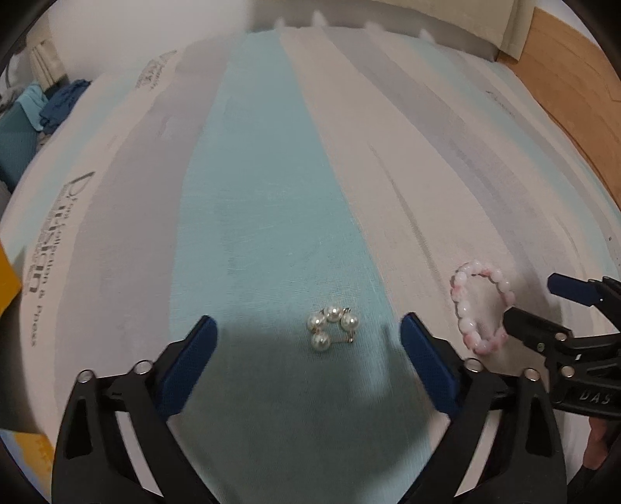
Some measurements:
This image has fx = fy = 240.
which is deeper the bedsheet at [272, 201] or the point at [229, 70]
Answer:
It would be the point at [229, 70].
